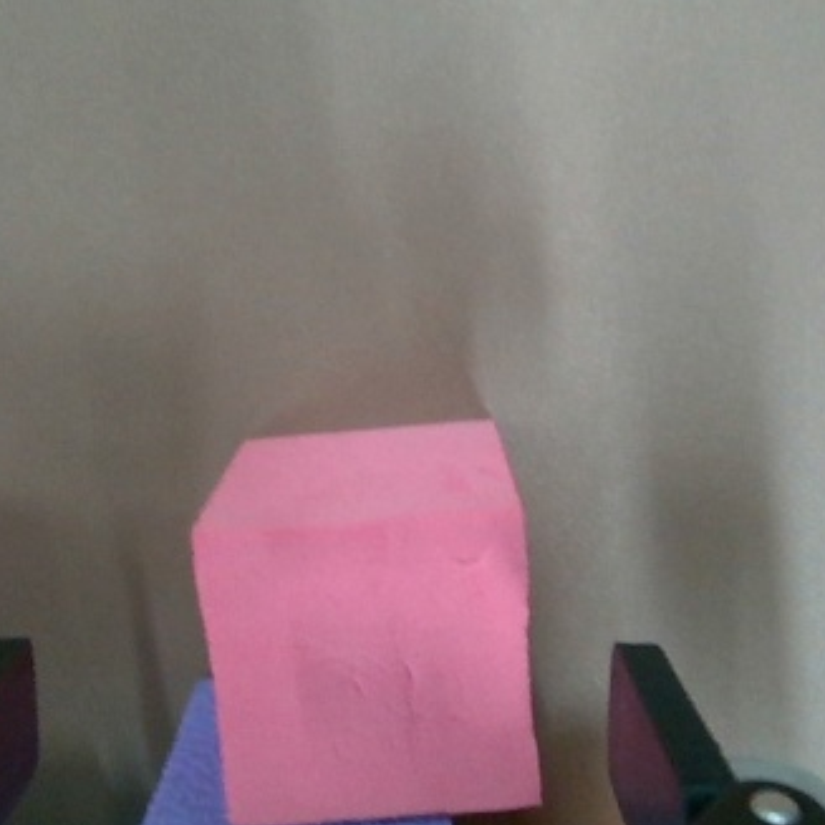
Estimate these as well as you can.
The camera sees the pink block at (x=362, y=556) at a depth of 6.9in.
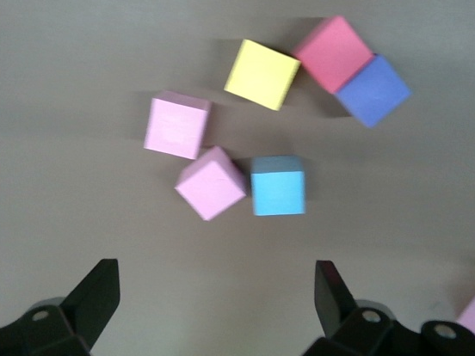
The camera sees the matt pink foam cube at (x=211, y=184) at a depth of 16.4in.
